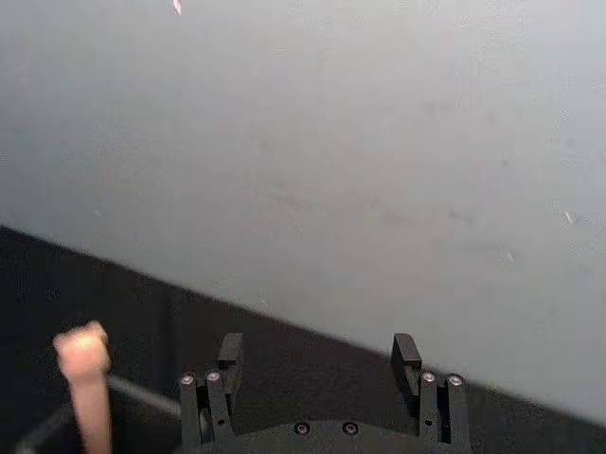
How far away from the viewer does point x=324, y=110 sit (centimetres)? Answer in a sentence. The distance from the camera to point x=324, y=110 is 40.0 cm.
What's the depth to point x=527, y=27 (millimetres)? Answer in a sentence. Along the camera's viewing axis, point x=527, y=27 is 316 mm out.
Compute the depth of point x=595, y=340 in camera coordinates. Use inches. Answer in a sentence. The camera is separated from point x=595, y=340 by 14.7 in.
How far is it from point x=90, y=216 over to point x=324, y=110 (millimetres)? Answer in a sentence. The real-world distance between point x=90, y=216 and point x=324, y=110 is approximately 402 mm.
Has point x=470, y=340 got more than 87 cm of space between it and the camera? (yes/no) no
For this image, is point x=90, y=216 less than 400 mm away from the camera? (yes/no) no
